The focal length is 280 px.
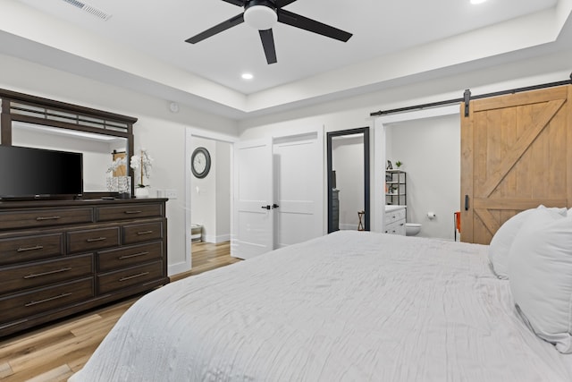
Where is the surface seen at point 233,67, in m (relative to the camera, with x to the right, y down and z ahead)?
(-0.64, -1.51, 3.50)

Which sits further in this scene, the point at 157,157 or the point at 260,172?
the point at 260,172

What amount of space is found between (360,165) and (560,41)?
8.65ft

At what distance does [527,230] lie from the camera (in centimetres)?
107

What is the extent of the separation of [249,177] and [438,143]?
393 centimetres

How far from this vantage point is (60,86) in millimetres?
2914

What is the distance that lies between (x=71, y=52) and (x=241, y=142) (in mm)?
2570

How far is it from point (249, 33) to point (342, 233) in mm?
2101

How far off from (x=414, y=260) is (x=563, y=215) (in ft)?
2.48

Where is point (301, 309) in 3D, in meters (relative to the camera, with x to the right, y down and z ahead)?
(0.06, 0.42, 1.01)

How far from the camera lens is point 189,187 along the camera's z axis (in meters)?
4.18

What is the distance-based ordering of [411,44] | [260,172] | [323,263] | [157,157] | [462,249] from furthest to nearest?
[260,172]
[157,157]
[411,44]
[462,249]
[323,263]

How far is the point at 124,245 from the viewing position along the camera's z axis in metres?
2.91

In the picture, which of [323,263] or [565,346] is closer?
[565,346]

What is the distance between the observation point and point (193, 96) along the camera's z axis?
3748 mm

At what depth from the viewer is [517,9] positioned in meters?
2.42

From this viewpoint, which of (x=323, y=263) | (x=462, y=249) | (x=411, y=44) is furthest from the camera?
(x=411, y=44)

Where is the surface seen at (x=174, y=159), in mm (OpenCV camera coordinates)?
(-1556, -437, 3984)

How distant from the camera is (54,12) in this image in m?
2.41

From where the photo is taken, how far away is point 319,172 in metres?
4.06

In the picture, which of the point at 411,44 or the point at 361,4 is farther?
the point at 411,44

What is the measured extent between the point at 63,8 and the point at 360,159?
393 centimetres

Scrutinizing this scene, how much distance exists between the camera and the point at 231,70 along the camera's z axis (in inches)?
141
